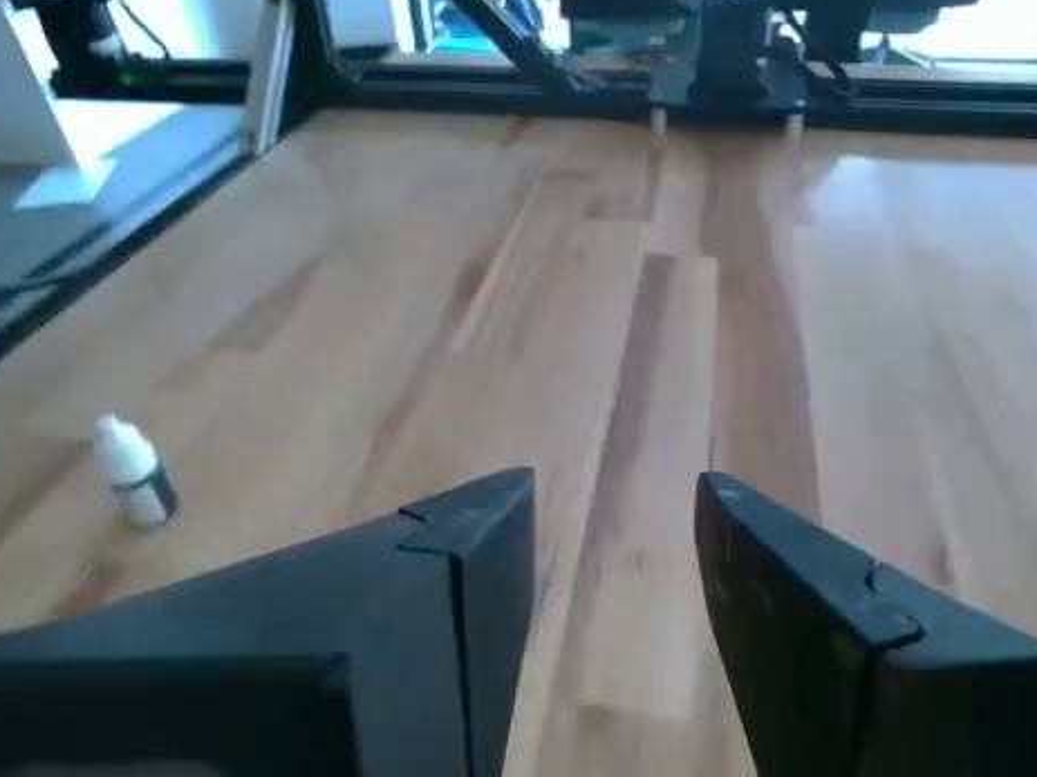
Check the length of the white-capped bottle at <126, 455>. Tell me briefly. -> End to end, the white-capped bottle at <126, 455> spans about 4.9 cm.
